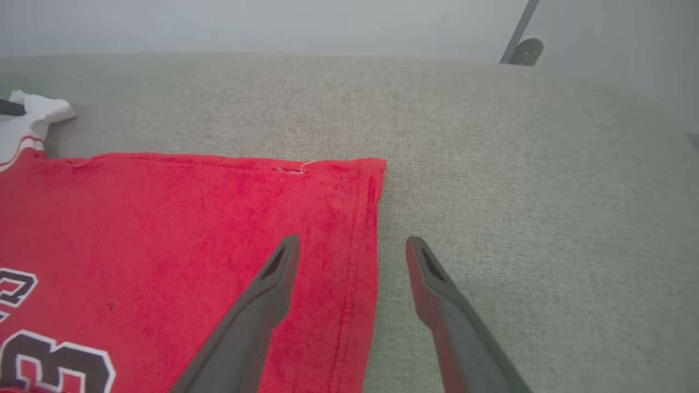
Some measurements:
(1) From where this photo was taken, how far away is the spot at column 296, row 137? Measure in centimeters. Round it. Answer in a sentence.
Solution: The spot at column 296, row 137 sits 22 centimeters from the camera.
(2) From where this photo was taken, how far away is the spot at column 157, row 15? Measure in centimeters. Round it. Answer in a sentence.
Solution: The spot at column 157, row 15 sits 41 centimeters from the camera.
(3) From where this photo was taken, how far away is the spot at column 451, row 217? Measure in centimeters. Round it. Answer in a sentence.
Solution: The spot at column 451, row 217 sits 19 centimeters from the camera.
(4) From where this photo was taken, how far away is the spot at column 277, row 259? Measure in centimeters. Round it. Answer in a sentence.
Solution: The spot at column 277, row 259 sits 9 centimeters from the camera.
